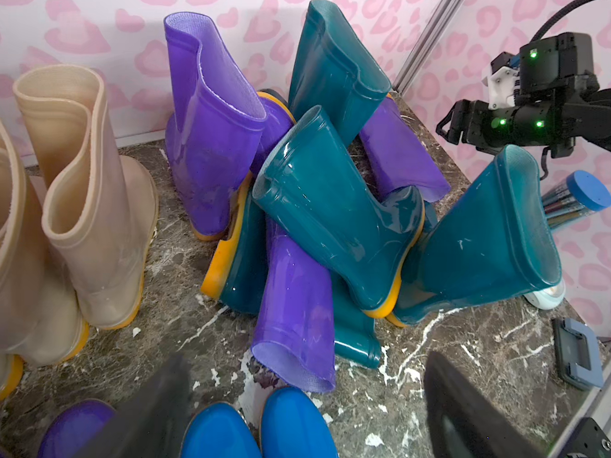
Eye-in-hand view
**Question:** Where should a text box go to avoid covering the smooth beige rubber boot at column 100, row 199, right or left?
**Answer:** right

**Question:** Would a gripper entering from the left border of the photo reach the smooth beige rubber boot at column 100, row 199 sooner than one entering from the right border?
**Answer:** yes

